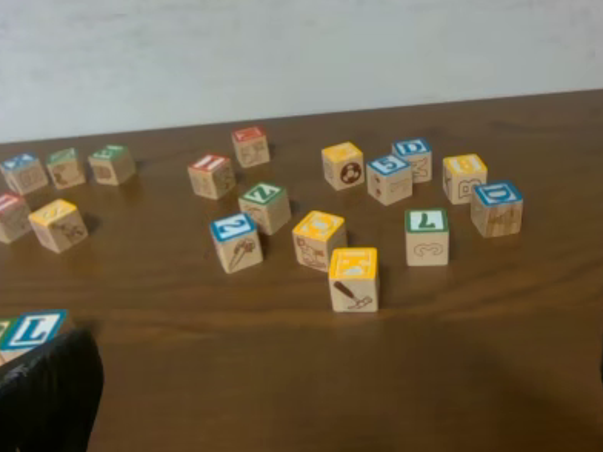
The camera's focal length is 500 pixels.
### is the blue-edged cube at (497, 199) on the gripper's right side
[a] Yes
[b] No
a

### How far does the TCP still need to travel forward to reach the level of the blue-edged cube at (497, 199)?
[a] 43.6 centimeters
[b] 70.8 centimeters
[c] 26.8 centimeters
c

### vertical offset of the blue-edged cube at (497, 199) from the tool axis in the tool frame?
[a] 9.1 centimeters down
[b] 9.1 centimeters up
a

